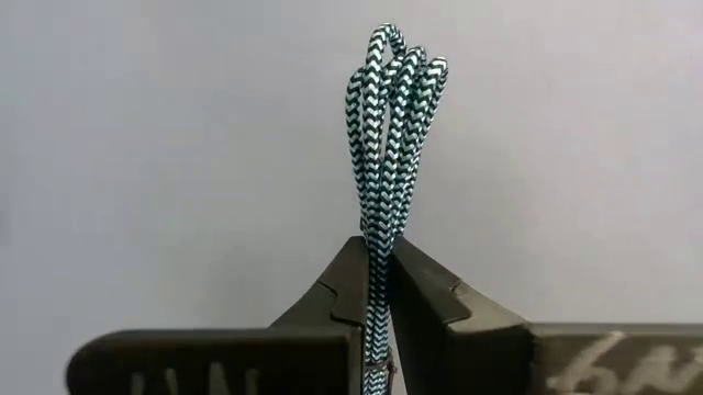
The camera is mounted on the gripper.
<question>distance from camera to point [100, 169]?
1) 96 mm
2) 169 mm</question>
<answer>2</answer>
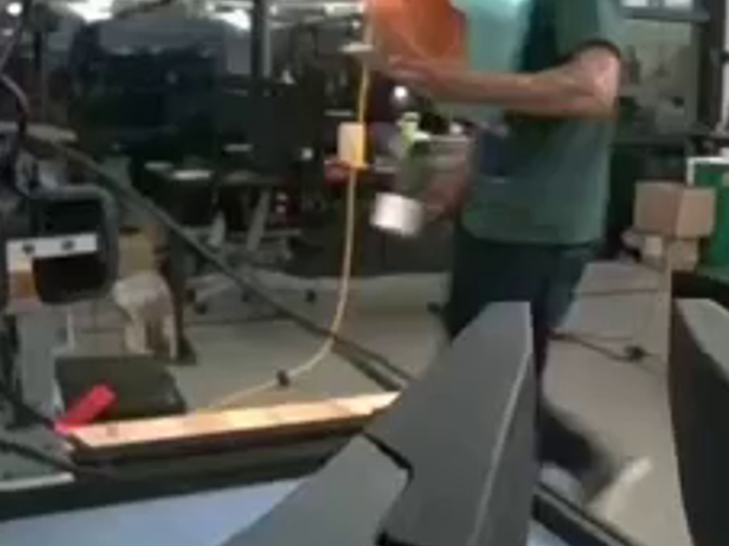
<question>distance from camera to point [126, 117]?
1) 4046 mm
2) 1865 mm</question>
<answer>1</answer>
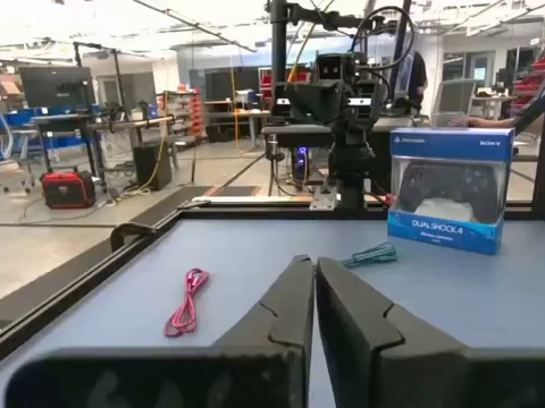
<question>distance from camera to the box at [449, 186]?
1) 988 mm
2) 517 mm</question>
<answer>2</answer>
